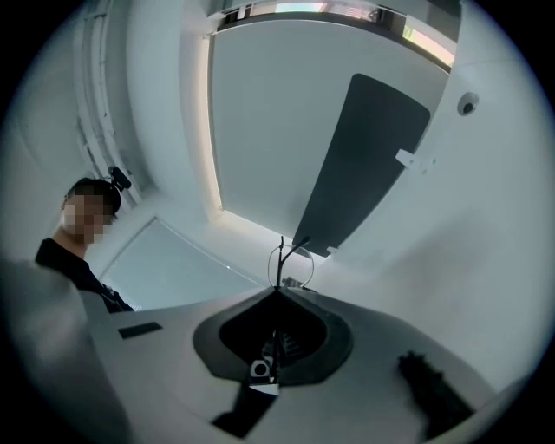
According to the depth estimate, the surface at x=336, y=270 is 57.5 centimetres from the camera.
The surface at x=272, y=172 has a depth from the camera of 68.7 centimetres.
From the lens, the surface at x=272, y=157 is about 62.4 centimetres away.
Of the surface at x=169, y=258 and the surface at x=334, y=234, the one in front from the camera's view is the surface at x=334, y=234.
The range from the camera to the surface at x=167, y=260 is 84.3 centimetres.
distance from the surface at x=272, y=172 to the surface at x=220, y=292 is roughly 83.9 centimetres
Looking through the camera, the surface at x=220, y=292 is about 78.2 centimetres away.
